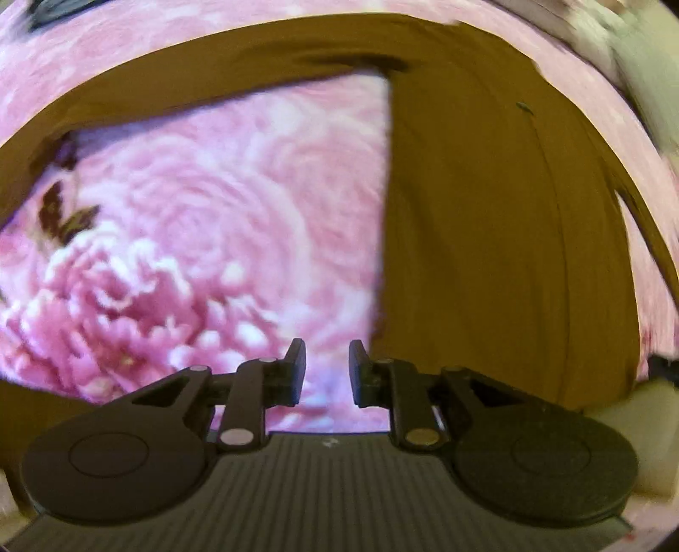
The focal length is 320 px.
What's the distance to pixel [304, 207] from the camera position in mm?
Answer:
230 mm
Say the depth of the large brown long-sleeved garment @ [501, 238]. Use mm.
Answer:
256 mm
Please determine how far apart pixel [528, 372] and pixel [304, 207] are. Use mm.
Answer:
233 mm
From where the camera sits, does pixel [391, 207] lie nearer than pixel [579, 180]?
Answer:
Yes
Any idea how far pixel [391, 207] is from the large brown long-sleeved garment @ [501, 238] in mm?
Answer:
109 mm
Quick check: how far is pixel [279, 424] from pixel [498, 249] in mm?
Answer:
225 mm
